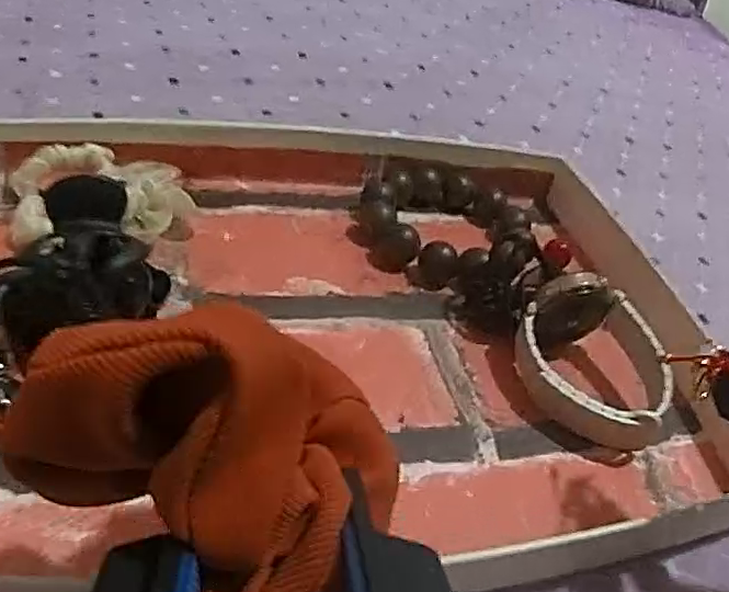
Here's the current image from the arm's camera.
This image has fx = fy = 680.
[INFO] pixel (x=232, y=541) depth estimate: 0.09 metres
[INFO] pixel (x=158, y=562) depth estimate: 0.08 metres
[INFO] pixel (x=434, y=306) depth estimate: 0.31 metres
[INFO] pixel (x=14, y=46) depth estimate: 0.45 metres
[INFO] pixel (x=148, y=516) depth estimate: 0.20 metres
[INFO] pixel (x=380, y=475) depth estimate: 0.12 metres
